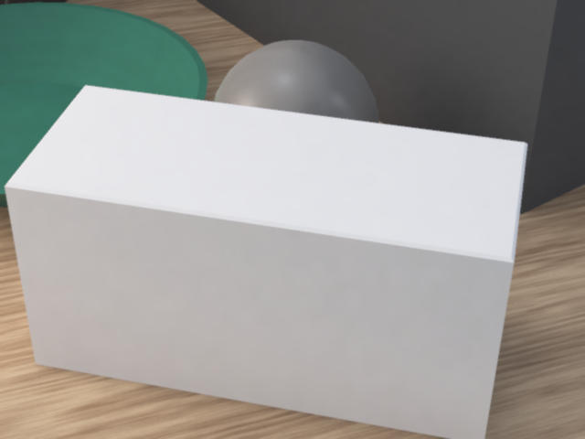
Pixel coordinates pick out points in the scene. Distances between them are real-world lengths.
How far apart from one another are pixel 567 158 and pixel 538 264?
1.76 inches

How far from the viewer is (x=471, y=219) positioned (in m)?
0.265

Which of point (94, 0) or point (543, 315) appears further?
point (94, 0)

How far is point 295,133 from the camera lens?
297mm

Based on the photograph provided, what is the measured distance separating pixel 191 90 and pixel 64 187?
0.132m

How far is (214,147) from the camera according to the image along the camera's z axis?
0.953 ft

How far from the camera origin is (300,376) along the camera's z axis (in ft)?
0.954

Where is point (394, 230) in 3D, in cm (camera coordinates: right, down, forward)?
(2.4, 0.3, 26.1)

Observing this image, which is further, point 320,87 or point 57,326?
point 320,87

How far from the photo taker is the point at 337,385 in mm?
289

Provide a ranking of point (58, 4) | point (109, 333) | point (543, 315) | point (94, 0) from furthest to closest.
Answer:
point (94, 0) > point (58, 4) > point (543, 315) > point (109, 333)

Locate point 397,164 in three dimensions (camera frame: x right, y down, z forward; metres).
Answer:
(0.027, -0.014, 0.285)

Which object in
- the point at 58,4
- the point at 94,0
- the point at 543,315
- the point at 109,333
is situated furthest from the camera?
the point at 94,0

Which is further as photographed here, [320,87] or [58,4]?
[58,4]

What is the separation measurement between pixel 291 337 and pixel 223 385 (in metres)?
0.029

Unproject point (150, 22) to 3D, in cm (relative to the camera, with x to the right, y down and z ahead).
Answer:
(-5.7, -7.9, 43.8)

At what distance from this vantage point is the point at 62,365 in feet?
1.017

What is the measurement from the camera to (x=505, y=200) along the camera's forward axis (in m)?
0.272

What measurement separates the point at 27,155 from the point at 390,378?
0.583 ft

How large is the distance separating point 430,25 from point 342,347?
5.76 inches

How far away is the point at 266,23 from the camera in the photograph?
0.469 m

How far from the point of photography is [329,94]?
0.342 meters

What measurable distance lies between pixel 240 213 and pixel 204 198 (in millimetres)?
11
